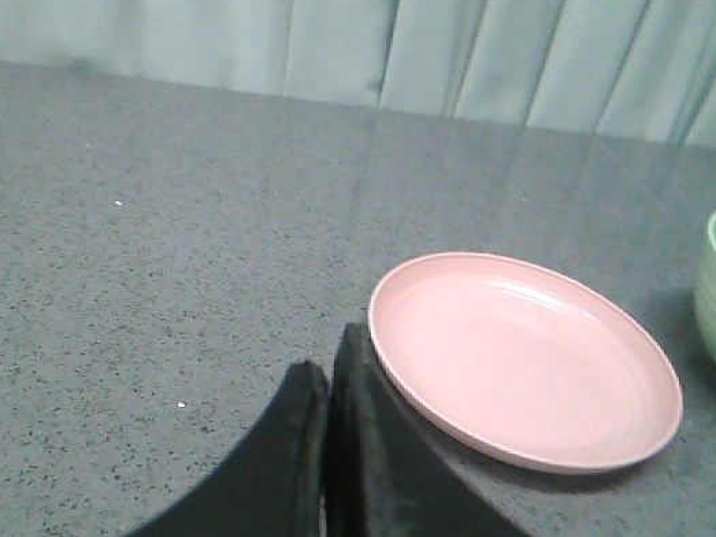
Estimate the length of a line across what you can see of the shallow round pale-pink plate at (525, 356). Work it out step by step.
Actual size ≈ 19.3 cm
Edges: (371, 299), (677, 430)
Apparent size = √((677 − 371)² + (430 − 299)²) = 333 px
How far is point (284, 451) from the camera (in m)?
0.087
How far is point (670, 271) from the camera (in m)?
0.593
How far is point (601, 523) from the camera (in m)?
0.354
